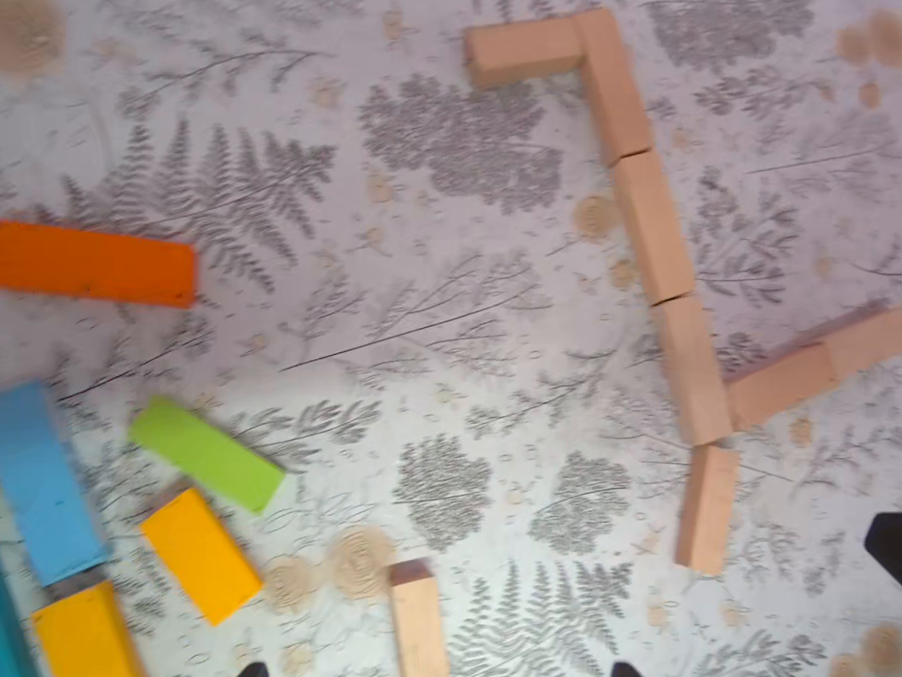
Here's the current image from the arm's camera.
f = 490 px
Operator: Roughly how long would you say the painted blocks @ (36, 498) is?
(1) 17 cm (2) 9 cm
Robot: 2
Operator: So how far away from us is the loose tan block @ (422, 649) in this picture?
(1) 26 cm (2) 50 cm
Robot: 1
